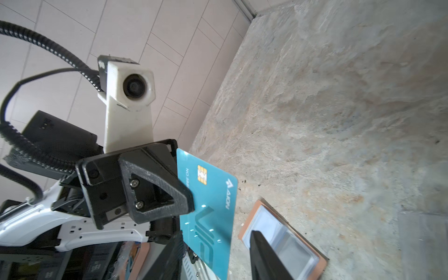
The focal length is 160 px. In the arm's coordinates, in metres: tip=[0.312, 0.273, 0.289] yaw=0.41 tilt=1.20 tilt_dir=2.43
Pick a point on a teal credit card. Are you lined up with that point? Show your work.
Teal credit card: pixel (207, 225)
Where the gripper would land, going straight down: (339, 246)
Offset right in the image ~ -0.027 m
Offset up in the image ~ 0.012 m
Image right, in the arm's axes = (cos(yaw), sin(yaw)) = (cos(0.41), sin(0.41)) = (0.917, 0.399)
Image up, in the arm's axes = (-sin(yaw), cos(yaw)) = (-0.399, 0.917)
Move = offset right * image right + offset up * image up = -0.027 * (0.917, 0.399) + 0.012 * (-0.399, 0.917) = (-0.030, 0.000) m
Target = tip + move = (0.312, 0.273) + (-0.030, 0.000) = (0.282, 0.273) m
Distance to move = sqrt((-0.030)**2 + 0.000**2) = 0.030 m
Lined up (within 0.02 m)? 0.030 >= 0.02, so no
